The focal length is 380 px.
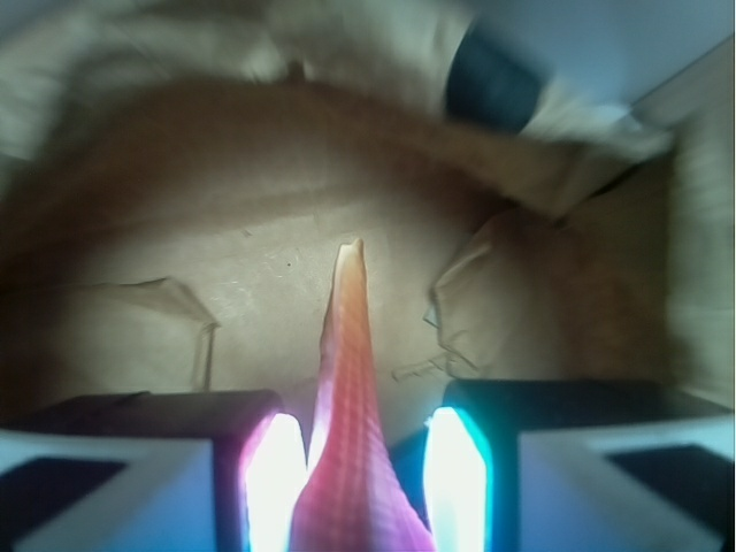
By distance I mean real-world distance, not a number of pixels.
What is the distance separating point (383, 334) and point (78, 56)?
14.5cm

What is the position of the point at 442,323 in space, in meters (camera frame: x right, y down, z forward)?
(0.043, 0.020, 0.176)

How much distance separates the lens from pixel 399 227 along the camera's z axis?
0.586ft

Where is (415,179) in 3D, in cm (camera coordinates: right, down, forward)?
(3.1, -4.8, 17.8)

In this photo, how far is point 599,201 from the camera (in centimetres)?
9.9

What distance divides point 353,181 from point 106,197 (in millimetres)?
104

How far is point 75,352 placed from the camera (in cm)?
15.7

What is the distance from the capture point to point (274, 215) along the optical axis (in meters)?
0.171

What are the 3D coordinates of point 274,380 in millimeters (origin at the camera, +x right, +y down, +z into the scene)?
(-33, 43, 167)

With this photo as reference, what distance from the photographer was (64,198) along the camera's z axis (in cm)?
13.9

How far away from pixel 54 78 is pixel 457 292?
0.541 feet

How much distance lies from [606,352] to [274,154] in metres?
0.173

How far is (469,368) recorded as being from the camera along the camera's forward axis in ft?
0.578

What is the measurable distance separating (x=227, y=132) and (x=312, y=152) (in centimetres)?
3.7

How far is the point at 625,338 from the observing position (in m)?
0.160

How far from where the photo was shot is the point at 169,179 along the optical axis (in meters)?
0.154

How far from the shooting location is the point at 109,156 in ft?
0.433

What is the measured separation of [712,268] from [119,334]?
0.199 m
